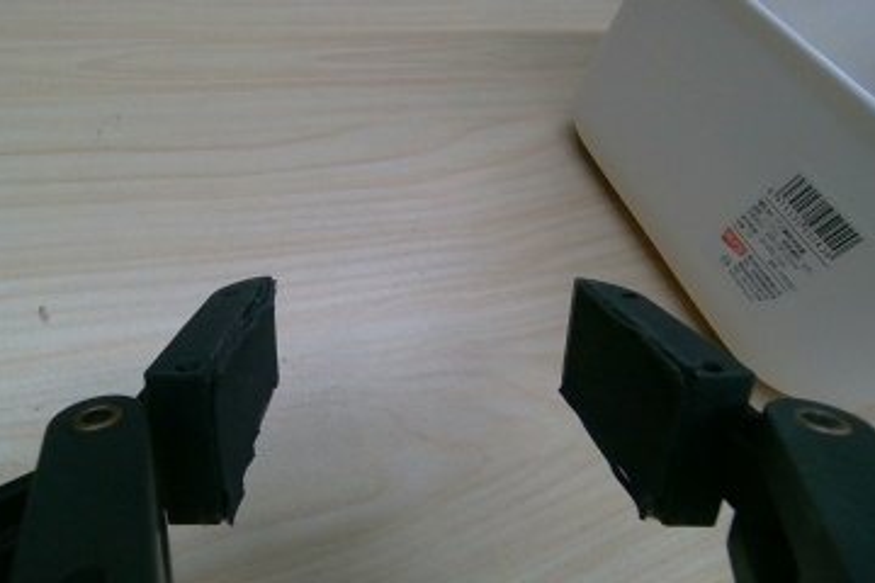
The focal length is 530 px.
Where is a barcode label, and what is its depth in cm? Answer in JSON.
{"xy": [805, 210], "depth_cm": 14.7}
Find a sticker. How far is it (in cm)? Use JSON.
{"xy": [788, 236], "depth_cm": 15.2}
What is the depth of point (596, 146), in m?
0.225
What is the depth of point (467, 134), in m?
0.234
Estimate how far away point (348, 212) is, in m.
0.195
